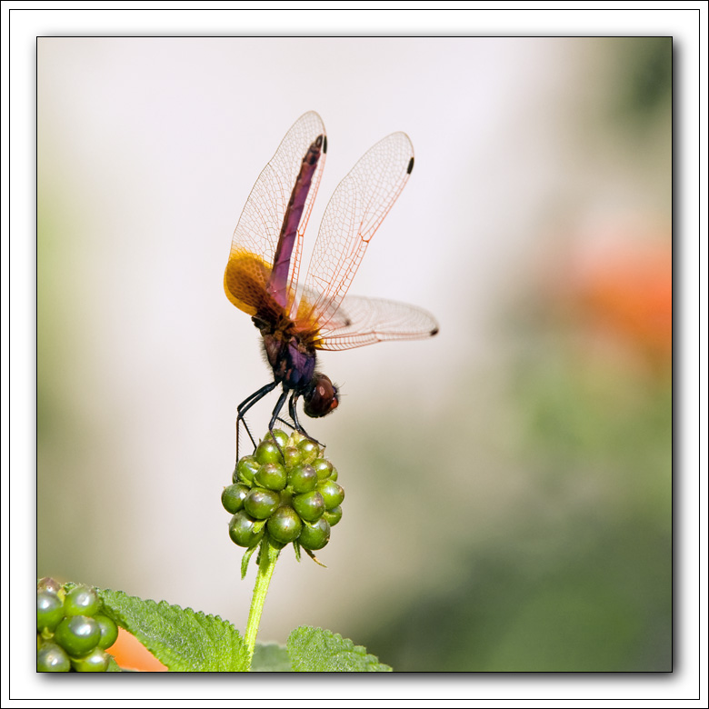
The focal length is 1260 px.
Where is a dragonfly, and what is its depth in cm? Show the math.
Location: (327, 269)
Edge pixels: (292, 427), (319, 116)
Span in pixels = √((319 - 292)² + (427 - 116)²) = 312 px
True span ≈ 4.6 cm
Distance from the camera = focal length · true span / span in pixels = 1260 · 4.6 / 312 = 18.6 cm
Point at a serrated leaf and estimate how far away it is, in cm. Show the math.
Location: (178, 634)
Edge pixels: (98, 592), (247, 663)
Span in pixels = √((247 - 98)² + (663 - 592)²) = 165 px
True span ≈ 1.9 cm
Distance from the camera = focal length · true span / span in pixels = 1260 · 1.9 / 165 = 14.5 cm
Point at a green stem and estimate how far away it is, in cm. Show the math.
Location: (260, 591)
Edge pixels: (249, 656), (267, 537)
Span in pixels = √((267 - 249)² + (656 - 537)²) = 120 px
True span ≈ 1.3 cm
Distance from the camera = focal length · true span / span in pixels = 1260 · 1.3 / 120 = 13.7 cm
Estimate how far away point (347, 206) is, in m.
0.199
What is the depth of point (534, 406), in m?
0.269
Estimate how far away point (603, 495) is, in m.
0.262
